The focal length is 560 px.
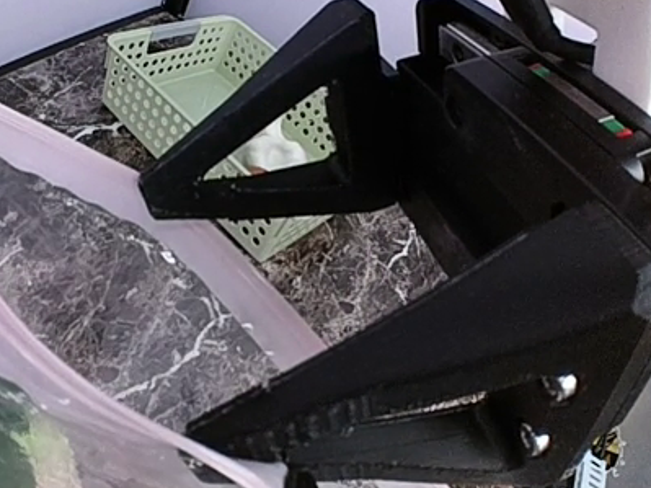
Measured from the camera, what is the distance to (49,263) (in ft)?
1.416

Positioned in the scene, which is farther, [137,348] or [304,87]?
[137,348]

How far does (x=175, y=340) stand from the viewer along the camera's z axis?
1.461 feet

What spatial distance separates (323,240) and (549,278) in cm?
52.7

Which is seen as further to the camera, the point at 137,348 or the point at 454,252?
the point at 137,348

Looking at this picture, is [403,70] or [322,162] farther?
[322,162]

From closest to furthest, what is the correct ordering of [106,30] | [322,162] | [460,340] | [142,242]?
[460,340], [322,162], [142,242], [106,30]

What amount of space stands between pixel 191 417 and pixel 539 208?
0.367 metres

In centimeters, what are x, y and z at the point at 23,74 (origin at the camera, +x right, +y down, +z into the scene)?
(-34.6, -19.2, 55.6)

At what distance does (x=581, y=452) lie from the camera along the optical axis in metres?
0.100

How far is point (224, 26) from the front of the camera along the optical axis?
67.2 centimetres

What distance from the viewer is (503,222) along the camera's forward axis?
12.6cm

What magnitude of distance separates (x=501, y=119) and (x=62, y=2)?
0.680 metres

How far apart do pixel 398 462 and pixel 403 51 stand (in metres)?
0.729

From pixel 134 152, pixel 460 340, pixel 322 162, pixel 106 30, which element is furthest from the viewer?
pixel 106 30

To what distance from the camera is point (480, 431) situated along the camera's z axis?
0.108 m

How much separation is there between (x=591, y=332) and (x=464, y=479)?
0.049 metres

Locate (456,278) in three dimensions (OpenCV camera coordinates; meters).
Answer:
(0.020, 0.005, 0.083)

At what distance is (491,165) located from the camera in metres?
0.111

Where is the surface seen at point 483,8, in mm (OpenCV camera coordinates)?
(43, -60, 134)

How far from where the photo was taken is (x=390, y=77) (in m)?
0.150

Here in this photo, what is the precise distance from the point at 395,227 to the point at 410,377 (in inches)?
23.75

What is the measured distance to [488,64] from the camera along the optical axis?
112 mm
